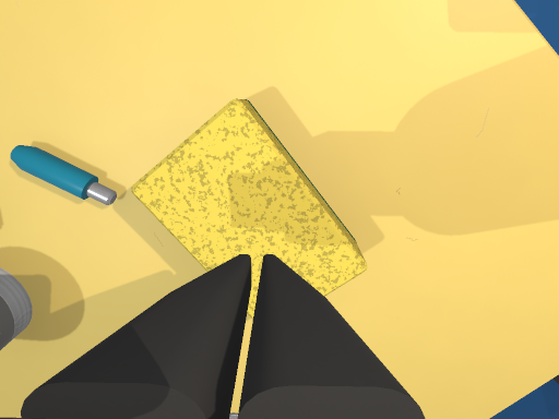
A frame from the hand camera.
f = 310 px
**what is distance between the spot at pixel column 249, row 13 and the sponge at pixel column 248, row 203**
94 millimeters

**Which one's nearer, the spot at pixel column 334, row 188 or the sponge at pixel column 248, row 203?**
the sponge at pixel column 248, row 203

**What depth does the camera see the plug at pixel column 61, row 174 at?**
170 millimeters

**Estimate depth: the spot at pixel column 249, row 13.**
155 millimeters

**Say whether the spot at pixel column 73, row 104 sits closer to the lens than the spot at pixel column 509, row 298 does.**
yes

